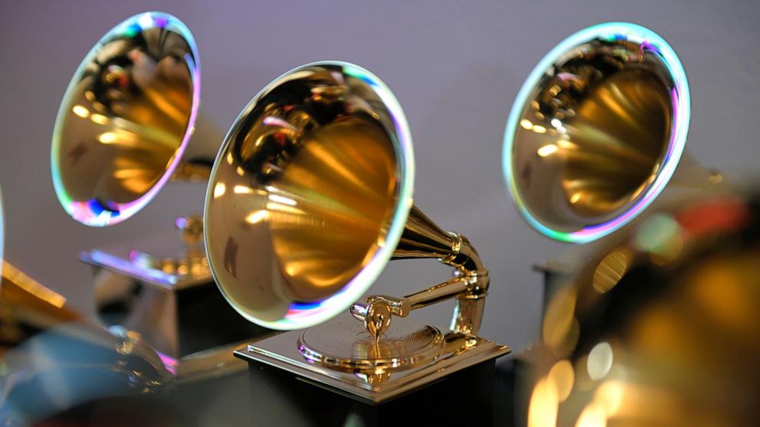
Q: distance between the gramophone arm joint at pixel (441, 291) and the gramophone trophy at pixel (131, 168)? approximately 299 mm
Say the depth of the square trophy base at pixel (372, 360). approximately 615 mm
camera to the gramophone arm joint at pixel (441, 291) distance pls approximately 668 mm
